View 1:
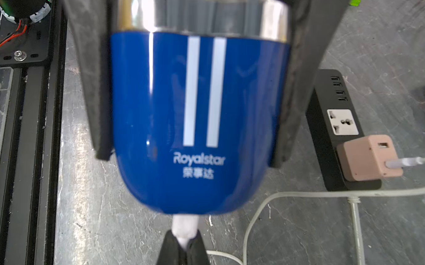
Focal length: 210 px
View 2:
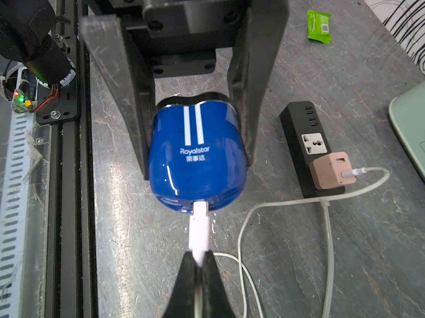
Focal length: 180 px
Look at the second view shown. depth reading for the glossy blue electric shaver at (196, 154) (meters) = 0.09
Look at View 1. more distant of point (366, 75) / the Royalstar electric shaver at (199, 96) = point (366, 75)
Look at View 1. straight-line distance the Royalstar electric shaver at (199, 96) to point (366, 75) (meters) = 0.42
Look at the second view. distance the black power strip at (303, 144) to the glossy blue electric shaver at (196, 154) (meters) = 0.27
